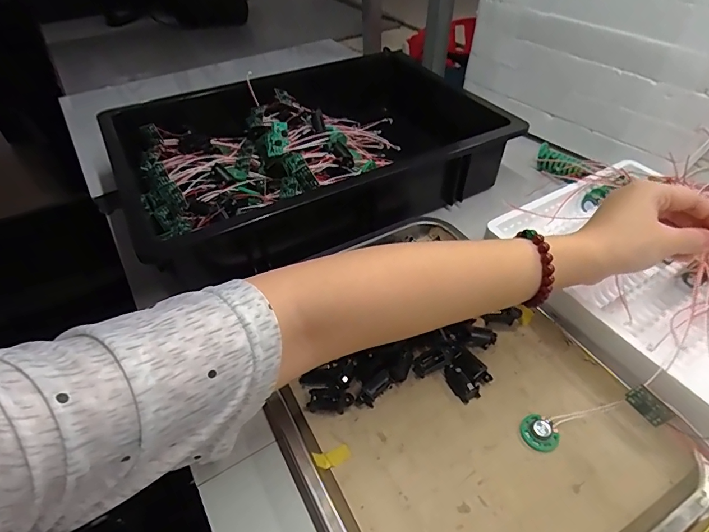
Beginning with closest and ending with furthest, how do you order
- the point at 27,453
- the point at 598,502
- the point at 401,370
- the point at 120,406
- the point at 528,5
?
1. the point at 27,453
2. the point at 120,406
3. the point at 598,502
4. the point at 401,370
5. the point at 528,5

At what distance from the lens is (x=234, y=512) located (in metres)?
0.310

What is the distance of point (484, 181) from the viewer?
55.4 cm

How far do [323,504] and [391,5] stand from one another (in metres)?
0.999

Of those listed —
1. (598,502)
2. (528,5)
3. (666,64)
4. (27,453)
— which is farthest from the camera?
(528,5)

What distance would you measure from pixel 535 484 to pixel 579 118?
0.497 m

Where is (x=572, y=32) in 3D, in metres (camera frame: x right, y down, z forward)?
(0.290, -0.310, 0.561)

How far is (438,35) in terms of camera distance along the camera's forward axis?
26.95 inches

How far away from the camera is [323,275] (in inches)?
10.44

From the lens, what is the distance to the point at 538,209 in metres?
0.472

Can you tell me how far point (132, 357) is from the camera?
0.664 ft

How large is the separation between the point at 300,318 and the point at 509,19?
57.2 centimetres

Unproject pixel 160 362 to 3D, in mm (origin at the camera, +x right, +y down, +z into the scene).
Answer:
(-94, 47, 208)

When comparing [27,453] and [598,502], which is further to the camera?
[598,502]

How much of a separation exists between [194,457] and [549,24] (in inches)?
25.80

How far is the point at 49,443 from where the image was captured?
0.177 m

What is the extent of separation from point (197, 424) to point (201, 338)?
47 mm

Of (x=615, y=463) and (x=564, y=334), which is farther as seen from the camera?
(x=564, y=334)

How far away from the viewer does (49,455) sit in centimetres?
17.7

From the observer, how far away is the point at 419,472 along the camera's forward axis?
0.315 metres

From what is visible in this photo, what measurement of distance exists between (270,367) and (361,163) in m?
0.330

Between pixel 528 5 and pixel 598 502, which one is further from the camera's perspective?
pixel 528 5

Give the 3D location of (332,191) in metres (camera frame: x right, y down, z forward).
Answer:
(-0.021, -0.074, 0.424)
